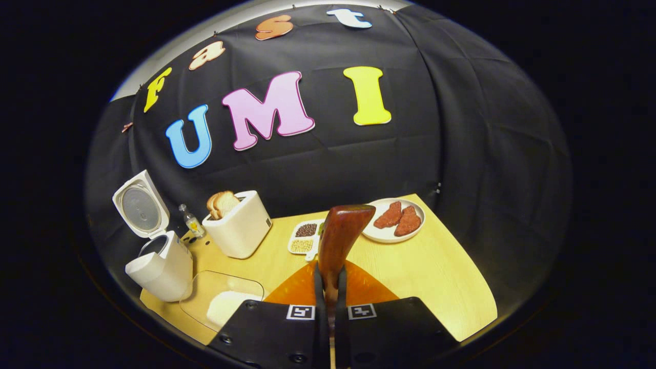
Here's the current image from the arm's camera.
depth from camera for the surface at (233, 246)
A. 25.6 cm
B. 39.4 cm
B.

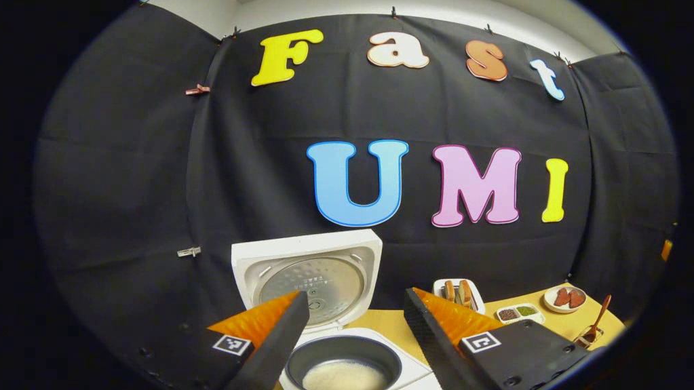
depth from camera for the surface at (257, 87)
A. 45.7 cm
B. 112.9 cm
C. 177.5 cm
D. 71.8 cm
D.

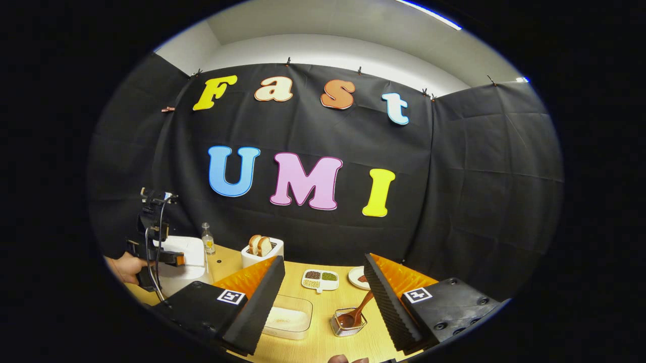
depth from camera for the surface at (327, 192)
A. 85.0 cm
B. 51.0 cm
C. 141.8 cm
A.

